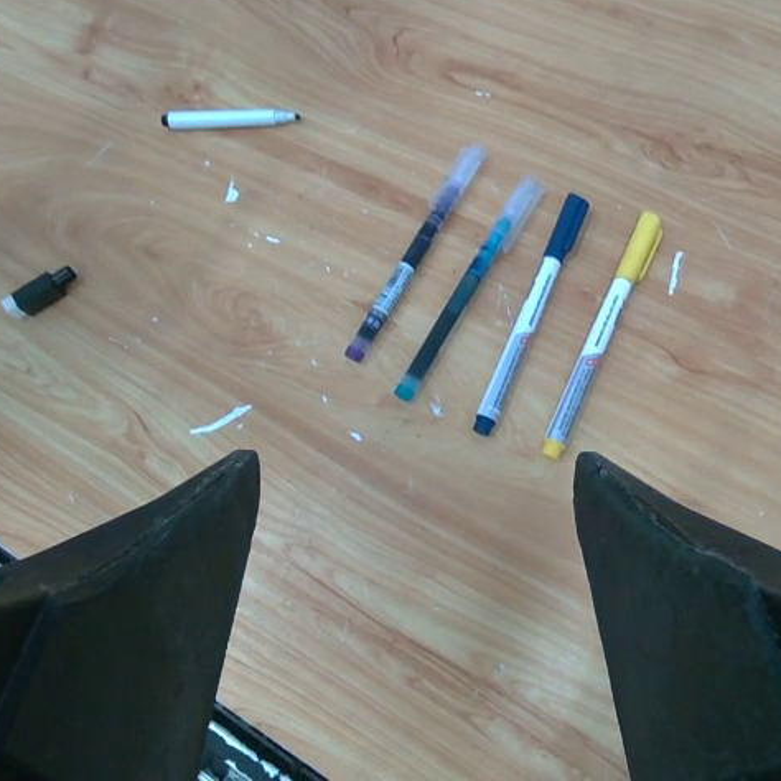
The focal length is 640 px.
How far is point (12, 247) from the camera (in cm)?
37.6
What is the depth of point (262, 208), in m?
0.37
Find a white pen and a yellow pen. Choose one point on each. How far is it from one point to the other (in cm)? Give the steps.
White pen: at (188, 117), depth ≈ 38.5 cm
Yellow pen: at (646, 236), depth ≈ 33.1 cm
Offset across the image ≈ 27.1 cm
Depth offset = 38.5 - 33.1 = 5.4 cm
Distance = √(offset across the image² + depth offset²) = √(27.1² + 5.4²) = 27.6 cm
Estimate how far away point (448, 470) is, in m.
0.31
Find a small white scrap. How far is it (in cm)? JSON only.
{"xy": [239, 411], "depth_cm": 33.3}
